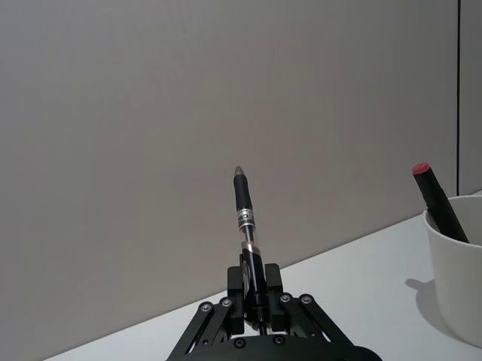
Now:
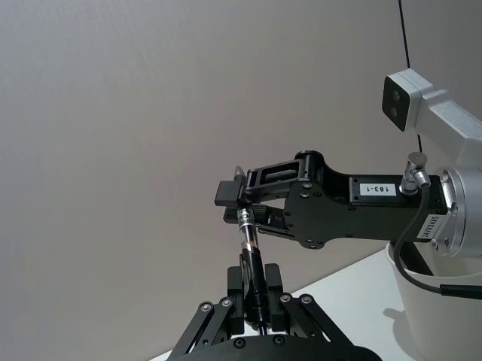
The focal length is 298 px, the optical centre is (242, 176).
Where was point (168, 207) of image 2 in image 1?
[189, 161]
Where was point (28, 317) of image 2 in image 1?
[46, 263]
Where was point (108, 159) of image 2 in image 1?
[128, 103]
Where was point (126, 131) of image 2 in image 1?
[148, 74]
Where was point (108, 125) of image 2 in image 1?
[129, 67]
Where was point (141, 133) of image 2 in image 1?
[164, 77]
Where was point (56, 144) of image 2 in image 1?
[73, 84]
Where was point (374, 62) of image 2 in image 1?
[423, 13]
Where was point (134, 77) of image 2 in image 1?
[159, 12]
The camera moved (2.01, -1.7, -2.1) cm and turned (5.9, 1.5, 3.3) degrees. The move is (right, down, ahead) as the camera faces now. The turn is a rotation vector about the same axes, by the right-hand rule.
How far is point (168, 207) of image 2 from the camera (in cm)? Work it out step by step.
In image 1: (189, 161)
Lens distortion: small
Corrected for the turn = (189, 161) rotated by (-5.9, -1.5, -3.3) degrees = (181, 195)
Parallax in x = 181 - 168 = 13 px
Pixels from centre = 181 - 242 = -61 px
Depth = (focal length * move right - pixels from centre * move ahead) / parallax = (298 * 2.01 - (-61) * (-2.1)) / 13 = (598.98 - 128.1) / 13 = 470.88 / 13 = 36.2 cm
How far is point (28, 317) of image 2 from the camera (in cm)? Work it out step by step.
In image 1: (46, 263)
Lens distortion: small
Corrected for the turn = (46, 263) rotated by (-5.9, -1.5, -3.3) degrees = (33, 312)
Parallax in x = 33 - 28 = 5 px, too small to triangulate
Depth by eye: about 32.8 cm
